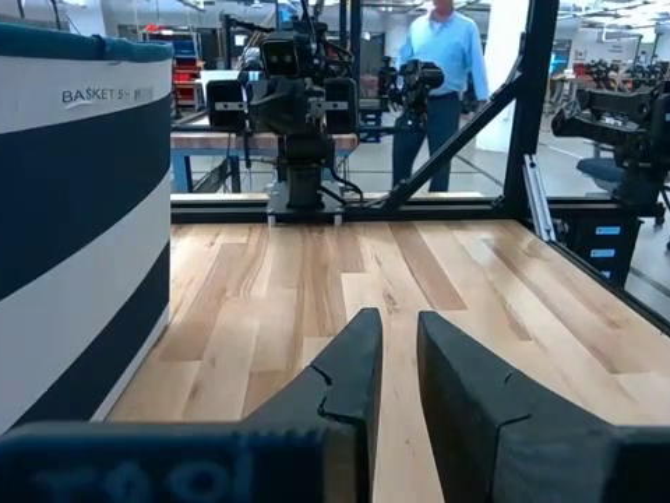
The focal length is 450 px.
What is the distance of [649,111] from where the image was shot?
2.306 feet

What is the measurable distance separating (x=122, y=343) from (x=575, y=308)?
44.6 cm

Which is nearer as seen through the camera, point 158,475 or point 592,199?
point 158,475

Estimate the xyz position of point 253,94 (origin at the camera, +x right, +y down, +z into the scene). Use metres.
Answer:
(-0.097, -0.188, 0.549)

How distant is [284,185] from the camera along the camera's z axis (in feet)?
2.90

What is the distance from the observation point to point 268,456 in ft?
0.11

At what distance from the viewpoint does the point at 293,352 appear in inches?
16.41

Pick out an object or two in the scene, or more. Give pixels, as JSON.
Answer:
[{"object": "person", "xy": [444, 69]}]

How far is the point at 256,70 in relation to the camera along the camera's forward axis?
0.58 meters

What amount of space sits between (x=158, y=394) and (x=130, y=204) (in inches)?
6.06

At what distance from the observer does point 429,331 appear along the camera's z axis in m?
0.09

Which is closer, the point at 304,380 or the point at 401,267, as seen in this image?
the point at 304,380

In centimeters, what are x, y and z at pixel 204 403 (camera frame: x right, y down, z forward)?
(-10.1, 11.8, 35.7)

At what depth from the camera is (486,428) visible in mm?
60

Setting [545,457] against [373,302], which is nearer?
[545,457]

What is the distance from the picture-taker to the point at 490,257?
0.62m

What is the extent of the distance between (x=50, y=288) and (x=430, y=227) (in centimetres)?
59.4

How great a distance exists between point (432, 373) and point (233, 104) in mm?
555
